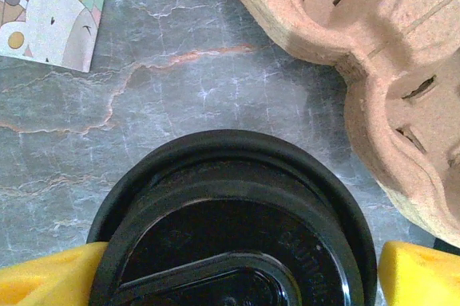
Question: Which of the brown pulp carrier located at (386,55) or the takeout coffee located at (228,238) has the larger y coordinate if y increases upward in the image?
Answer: the brown pulp carrier

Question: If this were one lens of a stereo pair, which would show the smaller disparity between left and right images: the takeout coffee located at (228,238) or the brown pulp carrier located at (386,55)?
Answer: the brown pulp carrier

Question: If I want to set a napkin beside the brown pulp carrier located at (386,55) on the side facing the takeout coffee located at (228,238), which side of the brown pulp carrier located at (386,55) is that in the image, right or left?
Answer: left

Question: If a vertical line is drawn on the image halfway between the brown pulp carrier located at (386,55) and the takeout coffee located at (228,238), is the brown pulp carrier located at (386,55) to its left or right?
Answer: right

